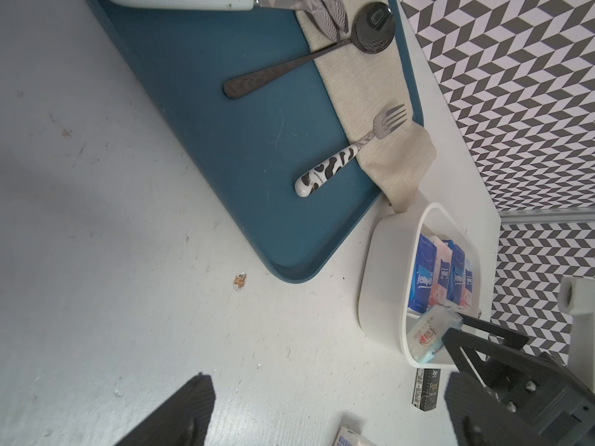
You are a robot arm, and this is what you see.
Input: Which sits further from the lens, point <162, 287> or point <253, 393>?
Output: Checking point <253, 393> against point <162, 287>, the farther from the camera turns out to be point <253, 393>.
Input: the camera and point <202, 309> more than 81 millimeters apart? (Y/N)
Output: Y.
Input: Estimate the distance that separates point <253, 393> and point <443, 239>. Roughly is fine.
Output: The vector from point <253, 393> to point <443, 239> has a length of 285 millimeters.
